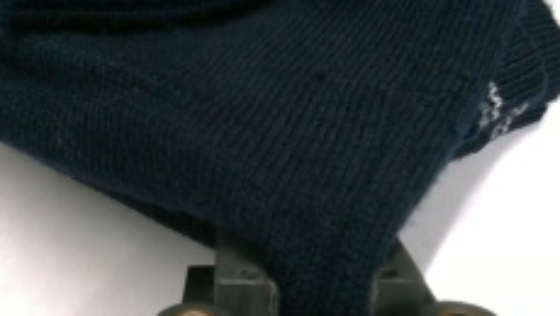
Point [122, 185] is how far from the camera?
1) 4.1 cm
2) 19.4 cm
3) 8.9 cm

3

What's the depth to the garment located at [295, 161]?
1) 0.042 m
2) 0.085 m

2

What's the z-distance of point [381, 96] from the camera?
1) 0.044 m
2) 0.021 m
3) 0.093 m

3

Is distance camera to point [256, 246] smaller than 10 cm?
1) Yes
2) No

1

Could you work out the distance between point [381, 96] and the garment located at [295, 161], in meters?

0.020 m

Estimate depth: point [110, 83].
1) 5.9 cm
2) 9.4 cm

2

